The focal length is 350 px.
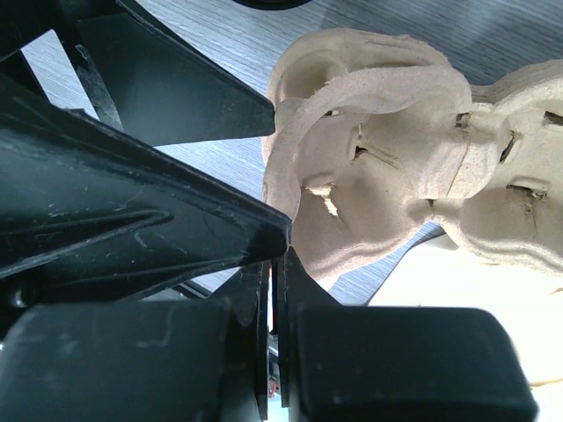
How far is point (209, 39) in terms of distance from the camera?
259 millimetres

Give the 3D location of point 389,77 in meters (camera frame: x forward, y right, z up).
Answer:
(0.130, 0.040, 0.050)

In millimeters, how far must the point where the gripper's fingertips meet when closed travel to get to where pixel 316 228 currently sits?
27

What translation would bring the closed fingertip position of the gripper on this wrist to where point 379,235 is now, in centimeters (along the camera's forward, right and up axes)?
(2.2, 5.1, 0.6)

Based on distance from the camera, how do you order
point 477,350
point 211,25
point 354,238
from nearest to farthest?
point 477,350 < point 354,238 < point 211,25

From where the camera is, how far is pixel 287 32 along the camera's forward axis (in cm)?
23.5

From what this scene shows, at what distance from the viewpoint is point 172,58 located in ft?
0.443

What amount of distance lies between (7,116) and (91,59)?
85 mm

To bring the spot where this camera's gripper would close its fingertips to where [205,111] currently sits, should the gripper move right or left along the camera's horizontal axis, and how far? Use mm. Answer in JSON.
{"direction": "left", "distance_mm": 31}

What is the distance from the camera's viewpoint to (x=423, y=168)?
16.3 cm

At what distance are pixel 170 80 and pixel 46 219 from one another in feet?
0.272

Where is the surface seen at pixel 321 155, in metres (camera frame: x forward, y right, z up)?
(0.169, 0.019, 0.027)

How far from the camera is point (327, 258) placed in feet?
0.518

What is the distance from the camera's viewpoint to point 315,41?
0.573ft

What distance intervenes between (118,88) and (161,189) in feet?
0.278

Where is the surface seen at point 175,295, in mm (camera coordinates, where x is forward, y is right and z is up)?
(469, -147, -116)

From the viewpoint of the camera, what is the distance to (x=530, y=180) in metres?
0.198

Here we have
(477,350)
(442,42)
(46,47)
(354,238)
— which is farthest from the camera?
(46,47)

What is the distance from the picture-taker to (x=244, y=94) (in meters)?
0.148

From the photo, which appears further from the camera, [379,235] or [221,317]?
[379,235]

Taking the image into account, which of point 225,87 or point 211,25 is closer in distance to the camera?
point 225,87

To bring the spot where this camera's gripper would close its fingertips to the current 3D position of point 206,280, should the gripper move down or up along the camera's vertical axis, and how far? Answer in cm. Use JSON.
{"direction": "down", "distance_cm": 7.0}

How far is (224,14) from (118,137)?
207 mm

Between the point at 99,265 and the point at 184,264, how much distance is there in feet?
0.076

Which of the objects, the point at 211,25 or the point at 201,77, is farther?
the point at 211,25

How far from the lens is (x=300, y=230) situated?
162 millimetres
